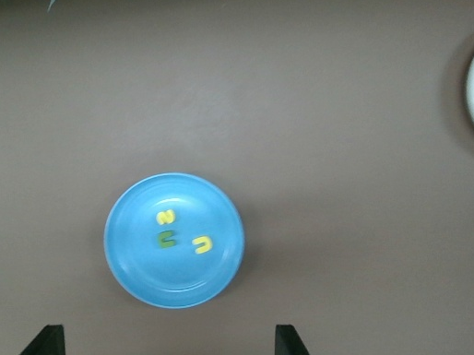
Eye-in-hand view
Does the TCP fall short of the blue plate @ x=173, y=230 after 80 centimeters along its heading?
No
